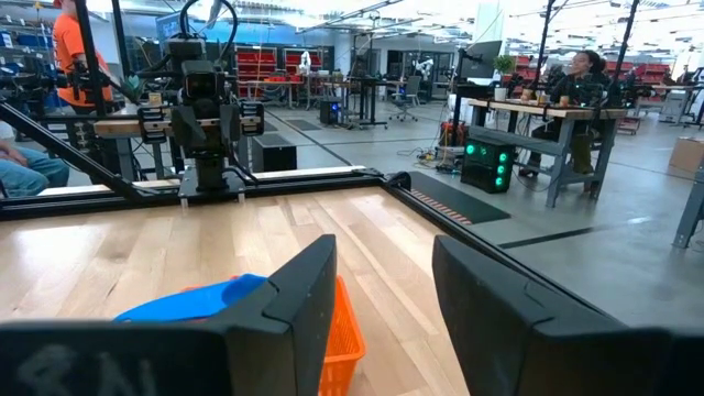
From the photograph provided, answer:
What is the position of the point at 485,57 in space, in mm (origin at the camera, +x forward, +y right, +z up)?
(3366, 1267, 1323)

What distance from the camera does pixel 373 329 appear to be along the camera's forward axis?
37.2 cm

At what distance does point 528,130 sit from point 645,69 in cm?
213.4

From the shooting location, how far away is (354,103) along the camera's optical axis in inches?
223.22

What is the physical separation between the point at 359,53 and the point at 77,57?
3.57 metres

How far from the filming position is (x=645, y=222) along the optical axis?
9.873 feet

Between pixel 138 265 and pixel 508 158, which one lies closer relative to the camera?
pixel 138 265

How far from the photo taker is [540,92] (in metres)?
3.21

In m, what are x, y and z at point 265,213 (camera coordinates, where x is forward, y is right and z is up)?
(0.672, -0.162, -0.031)

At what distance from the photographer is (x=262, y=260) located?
0.50 m

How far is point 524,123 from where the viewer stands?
12.780 feet

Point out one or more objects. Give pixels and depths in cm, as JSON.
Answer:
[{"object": "basket", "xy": [343, 331], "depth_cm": 30.5}, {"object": "blue cup", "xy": [193, 299], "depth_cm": 27.3}]

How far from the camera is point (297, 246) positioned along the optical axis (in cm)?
54.7

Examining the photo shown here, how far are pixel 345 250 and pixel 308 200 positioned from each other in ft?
0.76

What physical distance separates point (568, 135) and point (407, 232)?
127.80 inches

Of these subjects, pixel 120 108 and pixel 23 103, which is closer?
pixel 23 103

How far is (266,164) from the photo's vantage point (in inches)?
103.39

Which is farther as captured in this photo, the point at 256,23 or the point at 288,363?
the point at 256,23
